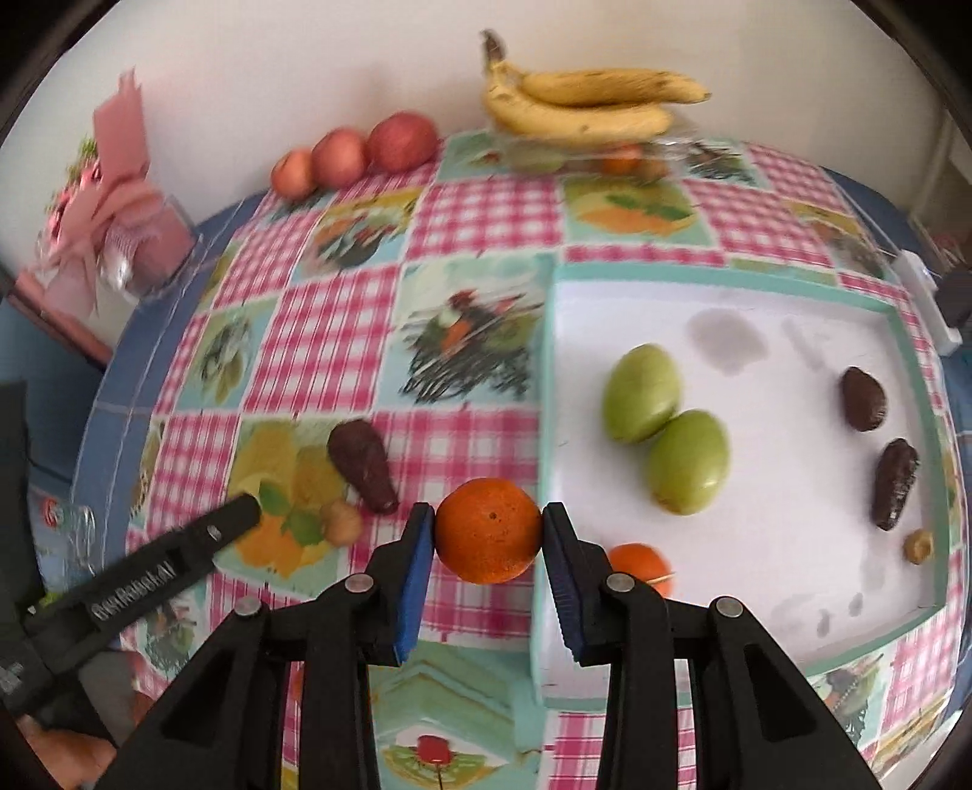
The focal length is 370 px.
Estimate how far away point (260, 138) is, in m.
0.345
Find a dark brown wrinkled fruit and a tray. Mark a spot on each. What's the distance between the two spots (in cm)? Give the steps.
Dark brown wrinkled fruit: pixel (356, 448), depth: about 18.1 cm
Tray: pixel (760, 349), depth: about 18.3 cm
Offset across the image: about 24.4 cm
Depth offset = 18.3 - 18.1 = 0.2 cm
Distance = sqrt(offset across the image^2 + depth offset^2) = sqrt(24.4^2 + 0.2^2) = 24.4 cm
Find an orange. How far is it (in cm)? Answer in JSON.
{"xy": [487, 525], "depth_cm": 10.5}
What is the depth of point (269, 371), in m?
0.257
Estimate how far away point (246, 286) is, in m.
0.310
